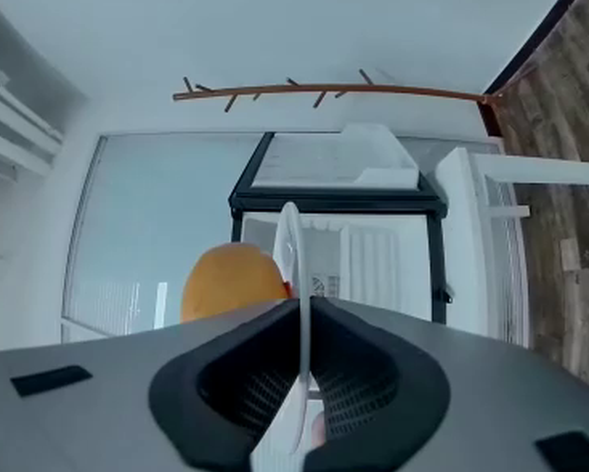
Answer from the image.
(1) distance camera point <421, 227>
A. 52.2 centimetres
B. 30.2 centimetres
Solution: A
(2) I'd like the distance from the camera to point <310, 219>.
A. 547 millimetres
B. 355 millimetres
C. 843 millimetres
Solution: A
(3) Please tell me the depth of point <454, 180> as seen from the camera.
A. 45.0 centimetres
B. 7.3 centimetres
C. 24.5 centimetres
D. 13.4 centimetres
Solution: A
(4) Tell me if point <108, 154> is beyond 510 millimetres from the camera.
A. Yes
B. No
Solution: A
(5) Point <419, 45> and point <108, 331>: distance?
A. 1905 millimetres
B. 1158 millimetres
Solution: A
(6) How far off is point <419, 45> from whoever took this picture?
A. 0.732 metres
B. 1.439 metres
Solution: A
